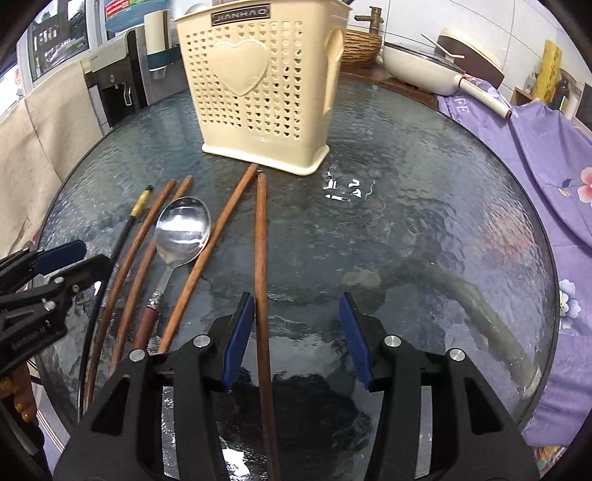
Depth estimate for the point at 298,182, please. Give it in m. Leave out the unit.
0.197
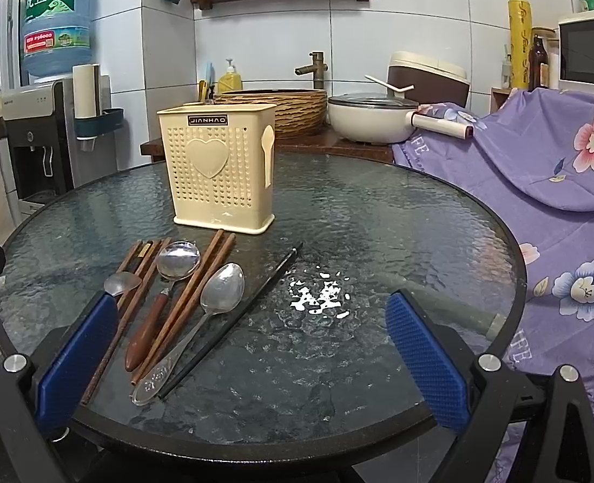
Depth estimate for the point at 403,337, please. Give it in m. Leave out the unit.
0.110
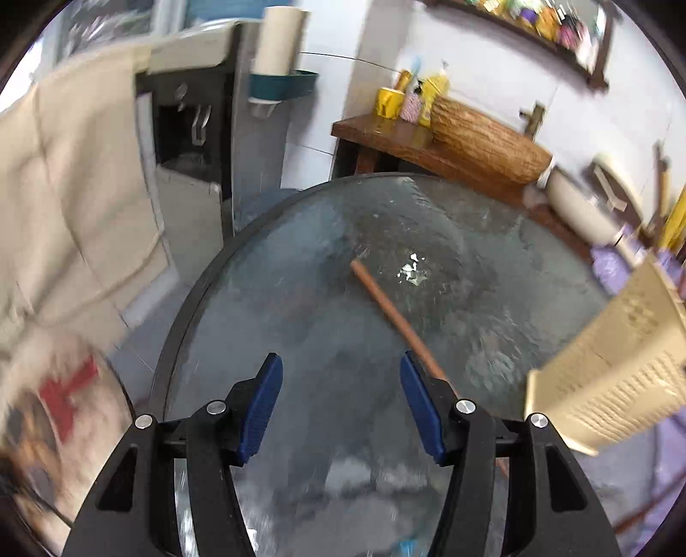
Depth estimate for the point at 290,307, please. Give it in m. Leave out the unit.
0.195
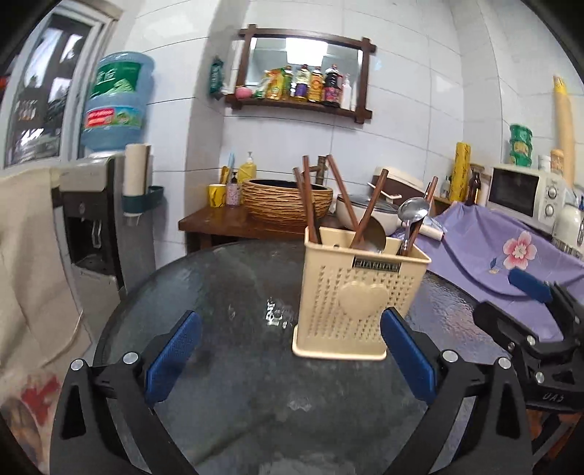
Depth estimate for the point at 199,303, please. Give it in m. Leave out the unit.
0.349
